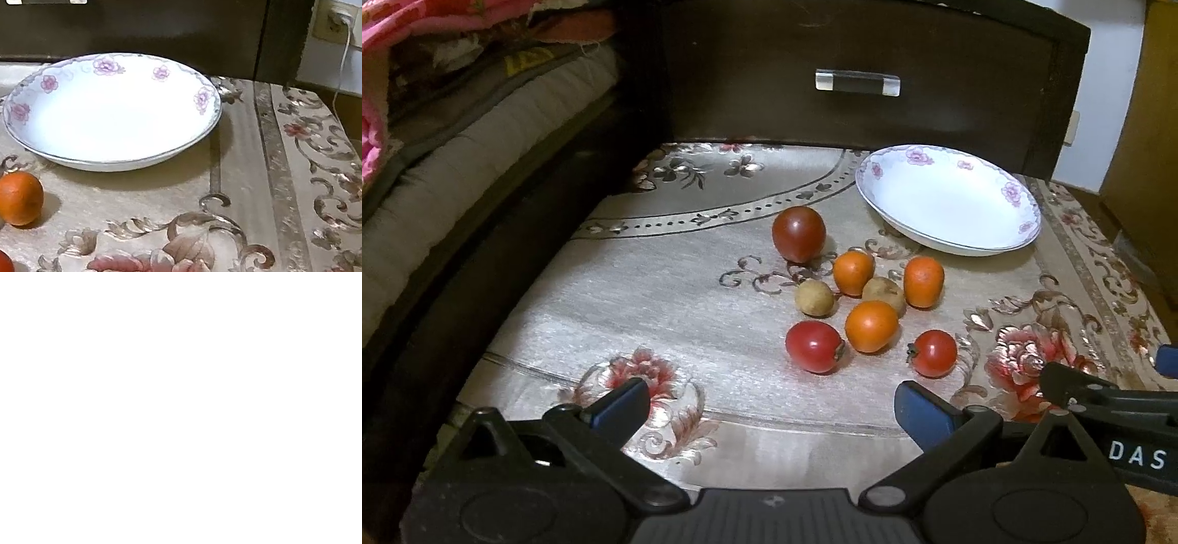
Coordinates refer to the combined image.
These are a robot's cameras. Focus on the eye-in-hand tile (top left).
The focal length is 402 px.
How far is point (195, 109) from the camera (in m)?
0.34
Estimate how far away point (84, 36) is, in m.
0.40
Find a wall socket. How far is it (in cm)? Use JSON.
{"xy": [352, 26], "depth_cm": 68.8}
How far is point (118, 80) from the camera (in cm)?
37.9
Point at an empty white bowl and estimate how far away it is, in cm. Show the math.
Position in the image: (112, 111)
Endpoints: (2, 115), (221, 109)
Apparent span = √((221 − 2)² + (115 − 109)²) = 219 px
Physical span ≈ 17.4 cm
Distance = focal length × physical span / apparent span = 402 × 17.4 / 219 = 31.9 cm
